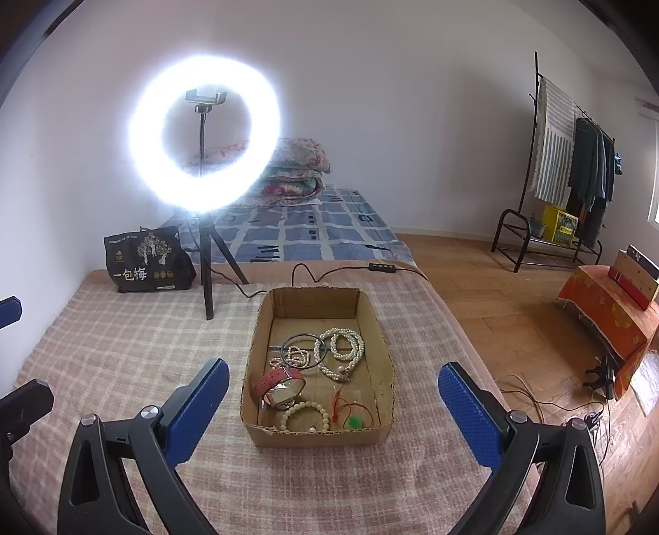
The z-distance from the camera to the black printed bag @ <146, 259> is 468 millimetres.
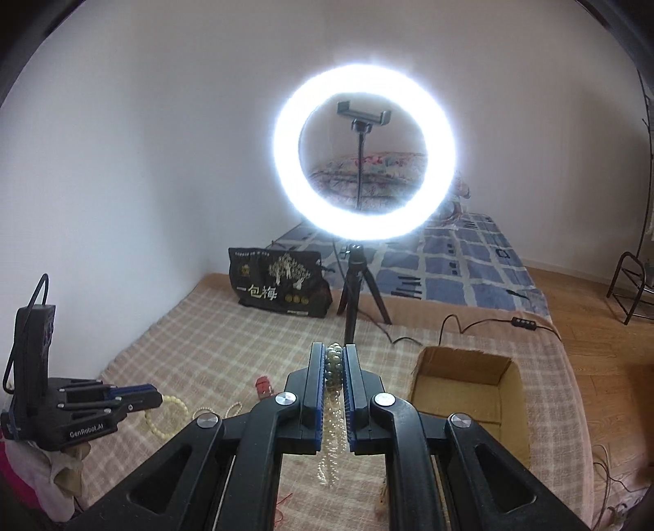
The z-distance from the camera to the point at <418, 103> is 233 millimetres.
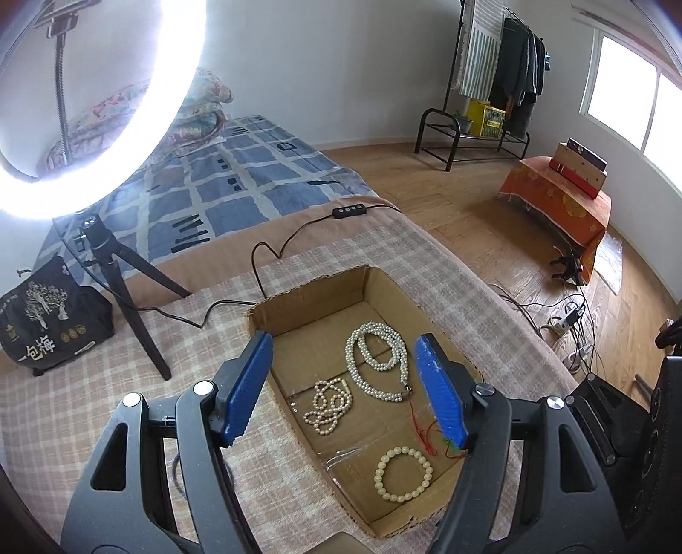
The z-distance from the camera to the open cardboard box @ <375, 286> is 330 millimetres.
